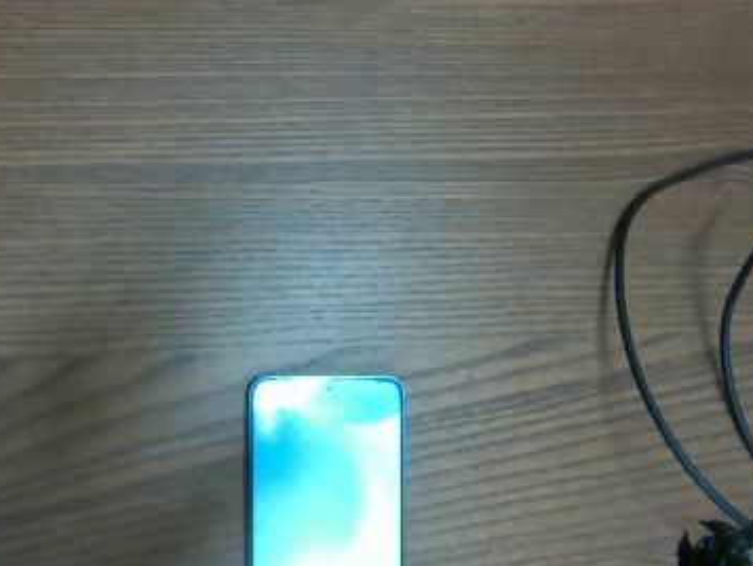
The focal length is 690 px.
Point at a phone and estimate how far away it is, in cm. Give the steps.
Pixel: (325, 419)
Opposite edges: (249, 544), (401, 544)
Span in the image = 401 - 249 = 152 px
Actual span ≈ 7.3 cm
Depth = focal length · actual span / span in the image = 690 · 7.3 / 152 = 33.1 cm
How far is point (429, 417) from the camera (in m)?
0.35
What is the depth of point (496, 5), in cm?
36.1
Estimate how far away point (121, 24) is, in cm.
33.0
